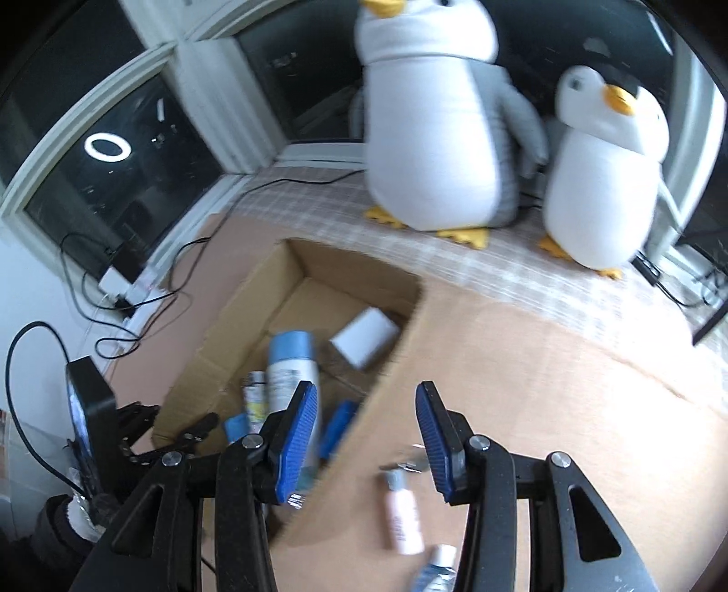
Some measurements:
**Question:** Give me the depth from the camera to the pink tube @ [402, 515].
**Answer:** Close to 7 inches.

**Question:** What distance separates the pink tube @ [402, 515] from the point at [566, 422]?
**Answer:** Around 6 inches.

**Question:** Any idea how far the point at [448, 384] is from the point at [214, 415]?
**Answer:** Looks like 9 inches.

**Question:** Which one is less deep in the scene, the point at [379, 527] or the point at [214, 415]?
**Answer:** The point at [379, 527] is closer to the camera.

